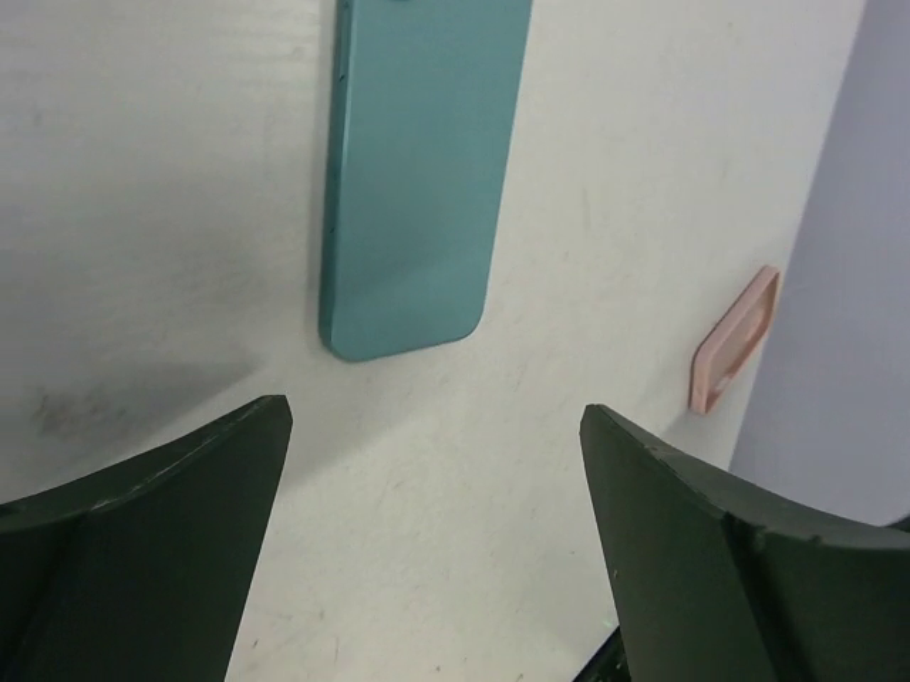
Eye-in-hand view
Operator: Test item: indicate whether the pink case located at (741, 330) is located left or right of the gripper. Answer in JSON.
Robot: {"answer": "right"}
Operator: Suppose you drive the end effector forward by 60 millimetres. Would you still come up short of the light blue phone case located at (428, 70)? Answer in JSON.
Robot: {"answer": true}
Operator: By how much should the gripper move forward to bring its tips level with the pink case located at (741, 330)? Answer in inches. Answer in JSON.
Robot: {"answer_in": 9.9}
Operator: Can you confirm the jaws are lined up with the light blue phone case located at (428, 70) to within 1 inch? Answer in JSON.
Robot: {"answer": false}
